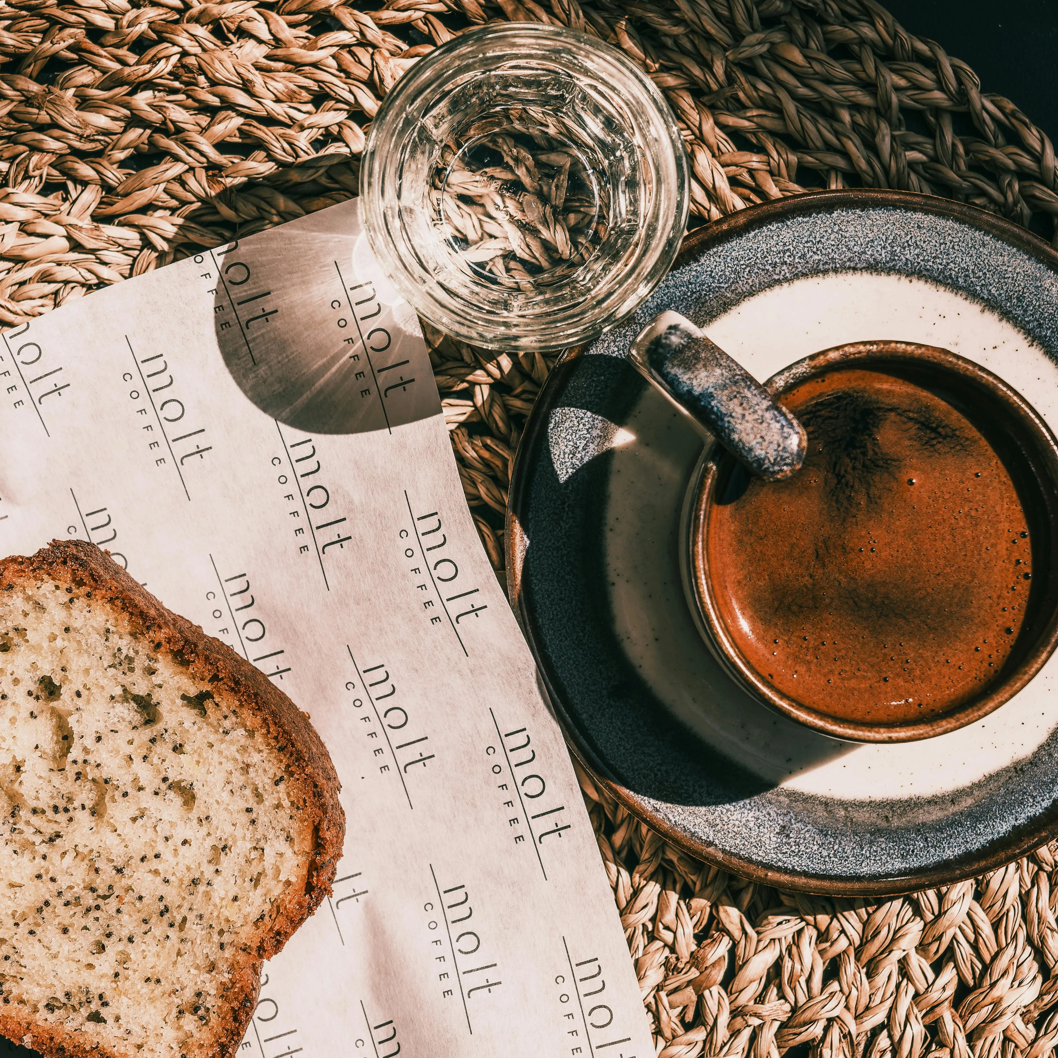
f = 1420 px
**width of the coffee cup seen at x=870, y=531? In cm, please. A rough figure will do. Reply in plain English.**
The width of the coffee cup seen at x=870, y=531 is 8 cm.

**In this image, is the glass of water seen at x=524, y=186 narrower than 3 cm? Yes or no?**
no

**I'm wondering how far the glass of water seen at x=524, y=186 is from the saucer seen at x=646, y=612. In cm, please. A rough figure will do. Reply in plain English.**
The actual distance between the saucer seen at x=646, y=612 and the glass of water seen at x=524, y=186 is close to 9 cm.

